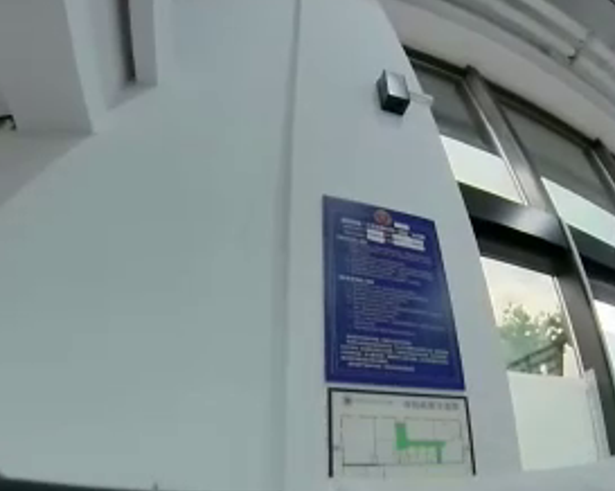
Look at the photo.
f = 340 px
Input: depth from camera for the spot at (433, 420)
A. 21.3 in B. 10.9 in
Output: A. 21.3 in
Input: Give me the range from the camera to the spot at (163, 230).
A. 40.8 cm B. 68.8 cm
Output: B. 68.8 cm
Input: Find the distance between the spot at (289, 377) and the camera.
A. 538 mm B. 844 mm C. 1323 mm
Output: A. 538 mm
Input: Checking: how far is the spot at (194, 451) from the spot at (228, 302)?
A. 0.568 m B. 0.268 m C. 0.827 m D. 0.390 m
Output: B. 0.268 m
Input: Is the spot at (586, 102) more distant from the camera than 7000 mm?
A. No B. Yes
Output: A. No
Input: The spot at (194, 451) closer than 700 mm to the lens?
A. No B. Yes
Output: B. Yes
